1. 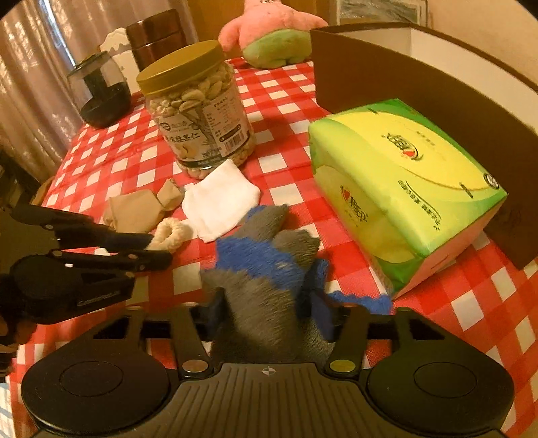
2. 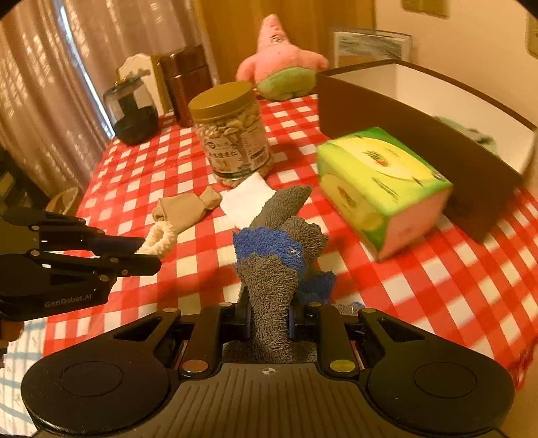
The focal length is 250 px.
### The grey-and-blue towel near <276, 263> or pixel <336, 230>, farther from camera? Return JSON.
{"value": "pixel <336, 230>"}

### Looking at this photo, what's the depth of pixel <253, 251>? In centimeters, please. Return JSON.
{"value_cm": 13.6}

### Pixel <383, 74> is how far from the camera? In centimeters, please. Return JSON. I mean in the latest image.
{"value_cm": 41.4}

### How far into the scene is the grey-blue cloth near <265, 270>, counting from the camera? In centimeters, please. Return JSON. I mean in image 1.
{"value_cm": 14.6}

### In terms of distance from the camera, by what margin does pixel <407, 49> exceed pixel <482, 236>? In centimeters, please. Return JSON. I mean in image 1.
{"value_cm": 13.6}

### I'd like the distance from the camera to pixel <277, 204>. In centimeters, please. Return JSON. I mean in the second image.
{"value_cm": 16.7}

